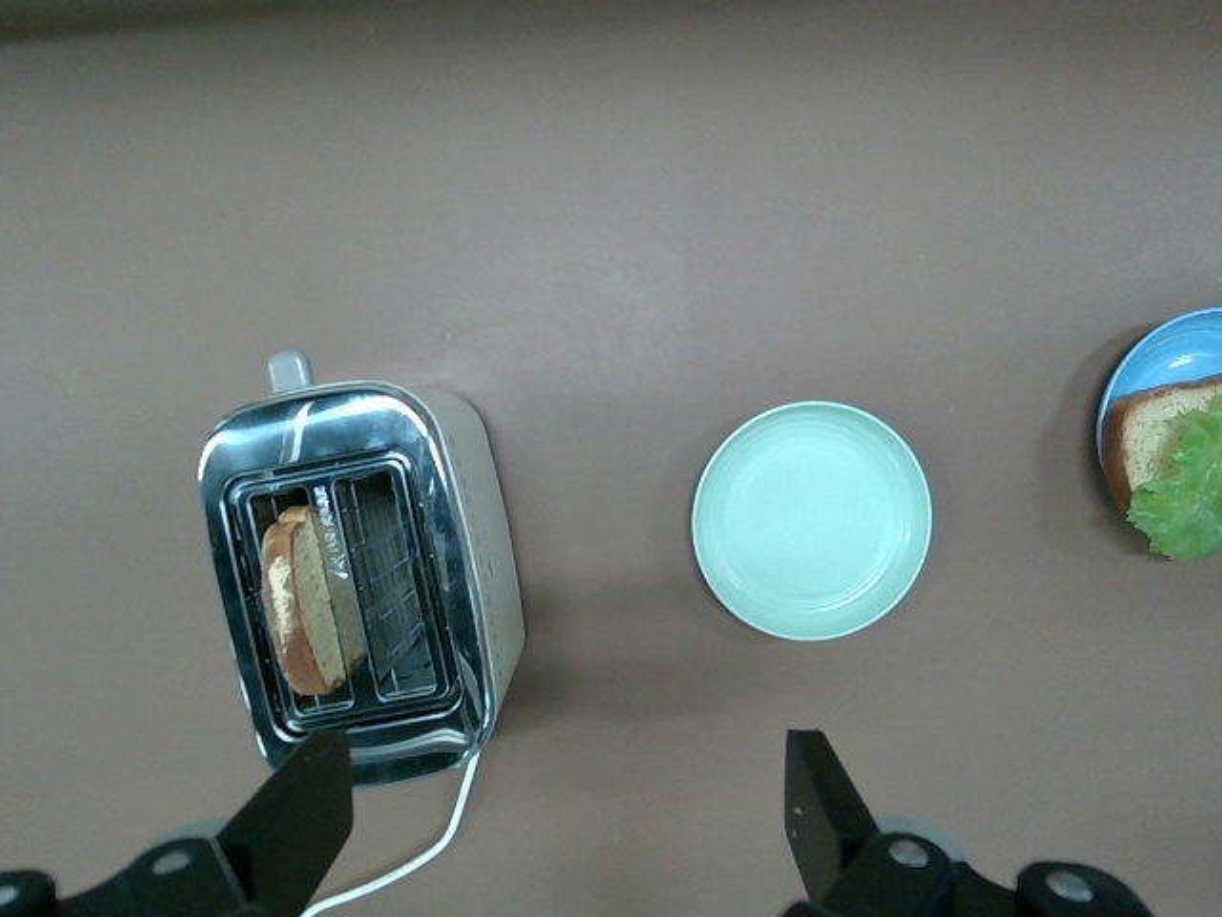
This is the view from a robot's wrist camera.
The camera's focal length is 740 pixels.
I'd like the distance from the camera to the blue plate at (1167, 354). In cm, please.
61.0 cm.
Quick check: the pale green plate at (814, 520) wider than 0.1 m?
Yep.
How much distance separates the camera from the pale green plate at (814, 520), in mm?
622 mm.
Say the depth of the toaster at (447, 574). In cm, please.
44.8 cm.
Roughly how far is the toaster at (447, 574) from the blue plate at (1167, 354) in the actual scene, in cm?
60.4 cm.
